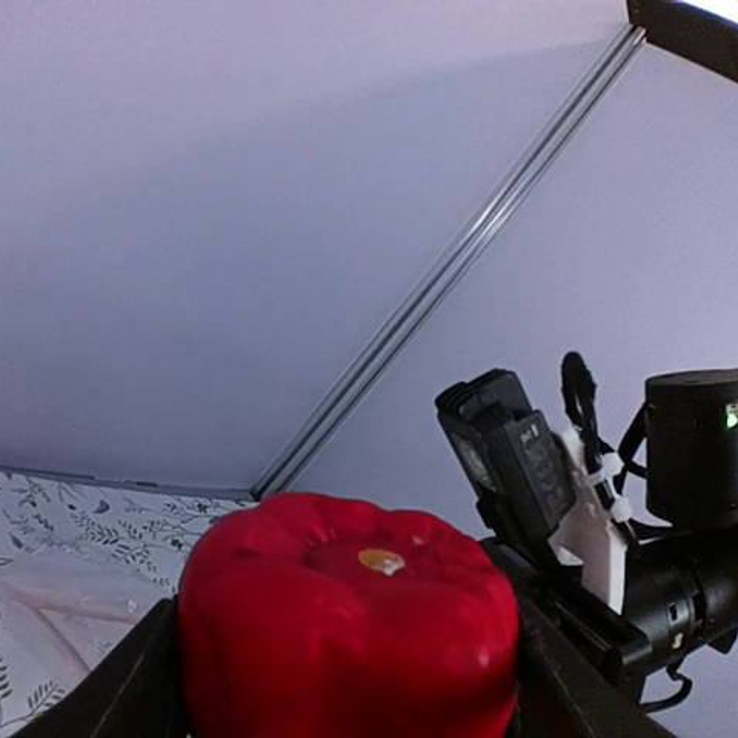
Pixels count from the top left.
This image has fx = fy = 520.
Depth of the red pepper at x=340, y=618 from the viewer (mm)? A rough figure will do. Just the number.
Answer: 74
From the wrist camera's point of view, how high or low is the red pepper at x=340, y=618 relative to the gripper's aim (mm)? A rough figure will do. Just the number. Use signs: + is down.
Answer: -20
